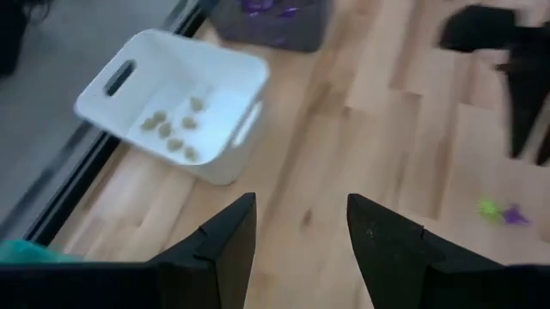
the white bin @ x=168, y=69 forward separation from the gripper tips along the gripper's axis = 309 mm
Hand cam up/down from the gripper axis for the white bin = up
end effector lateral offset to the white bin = left: 163 mm
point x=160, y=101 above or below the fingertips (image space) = above
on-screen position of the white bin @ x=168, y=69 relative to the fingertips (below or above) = above
